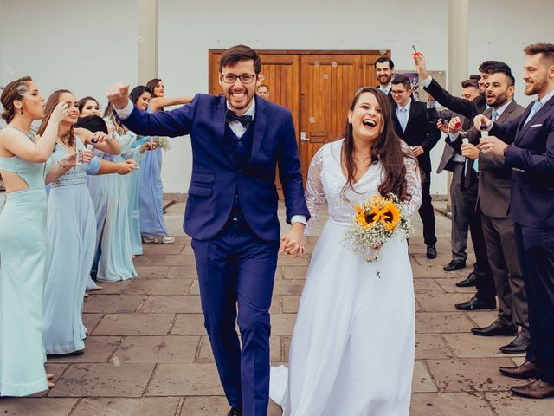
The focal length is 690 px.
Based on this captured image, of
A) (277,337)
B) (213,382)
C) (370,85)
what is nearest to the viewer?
(213,382)

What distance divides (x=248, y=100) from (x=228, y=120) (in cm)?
16

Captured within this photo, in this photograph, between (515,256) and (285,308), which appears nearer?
(515,256)

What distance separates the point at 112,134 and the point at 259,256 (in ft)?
14.1

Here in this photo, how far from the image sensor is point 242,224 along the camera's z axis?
3.75 metres

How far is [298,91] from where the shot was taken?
1343cm

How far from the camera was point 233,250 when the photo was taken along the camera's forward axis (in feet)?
12.3

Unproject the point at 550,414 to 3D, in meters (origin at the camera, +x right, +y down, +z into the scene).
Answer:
(1.62, 1.22, 4.08)

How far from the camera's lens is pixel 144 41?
1062 centimetres

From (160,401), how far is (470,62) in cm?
1088

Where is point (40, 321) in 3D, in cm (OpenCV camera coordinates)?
(-154, 74, 450)

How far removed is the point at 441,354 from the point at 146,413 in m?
2.29

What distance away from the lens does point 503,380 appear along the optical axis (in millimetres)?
4648

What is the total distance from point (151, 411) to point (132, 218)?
5103mm

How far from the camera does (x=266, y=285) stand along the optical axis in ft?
12.2

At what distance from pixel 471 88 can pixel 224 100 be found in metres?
4.80

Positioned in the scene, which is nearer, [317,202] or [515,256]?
[317,202]

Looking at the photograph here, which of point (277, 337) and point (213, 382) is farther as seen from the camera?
point (277, 337)

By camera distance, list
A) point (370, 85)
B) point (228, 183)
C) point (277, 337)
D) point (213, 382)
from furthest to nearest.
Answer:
point (370, 85)
point (277, 337)
point (213, 382)
point (228, 183)

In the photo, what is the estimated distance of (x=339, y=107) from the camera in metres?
13.4

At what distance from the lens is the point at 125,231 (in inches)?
310

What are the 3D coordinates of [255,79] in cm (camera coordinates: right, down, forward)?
(-11, -70, 374)

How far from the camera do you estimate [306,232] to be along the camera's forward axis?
416 cm
